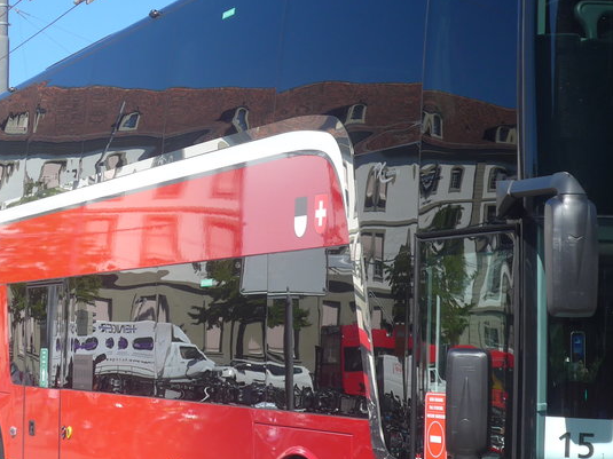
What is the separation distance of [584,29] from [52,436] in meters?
7.50

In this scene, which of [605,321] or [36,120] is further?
[36,120]

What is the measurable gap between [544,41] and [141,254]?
5.09 metres

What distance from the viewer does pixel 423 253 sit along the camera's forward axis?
24.2 feet

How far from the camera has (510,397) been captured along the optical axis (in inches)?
259

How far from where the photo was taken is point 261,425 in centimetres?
915

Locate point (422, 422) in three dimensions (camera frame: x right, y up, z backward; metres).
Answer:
(0.51, -0.86, -7.31)

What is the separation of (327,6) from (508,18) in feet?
6.94

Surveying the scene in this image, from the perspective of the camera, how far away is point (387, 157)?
781 centimetres

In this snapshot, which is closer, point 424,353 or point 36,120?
point 424,353

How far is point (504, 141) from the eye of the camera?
6.79m

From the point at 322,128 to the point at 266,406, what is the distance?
1.63m

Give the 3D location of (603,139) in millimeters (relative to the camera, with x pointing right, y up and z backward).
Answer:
(1192, 364, -6633)

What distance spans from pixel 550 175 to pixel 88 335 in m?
6.42

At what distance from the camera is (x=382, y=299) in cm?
773

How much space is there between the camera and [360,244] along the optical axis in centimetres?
800

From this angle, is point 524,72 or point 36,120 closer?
point 524,72

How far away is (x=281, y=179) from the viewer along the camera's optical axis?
9085mm

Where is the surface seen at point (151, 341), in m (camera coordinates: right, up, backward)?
(-1.02, -0.74, -10.97)

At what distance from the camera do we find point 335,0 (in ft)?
28.7

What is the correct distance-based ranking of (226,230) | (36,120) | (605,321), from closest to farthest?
(605,321)
(226,230)
(36,120)

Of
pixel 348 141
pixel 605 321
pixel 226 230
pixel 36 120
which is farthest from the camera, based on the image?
pixel 36 120

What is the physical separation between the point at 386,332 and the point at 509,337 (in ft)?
3.72
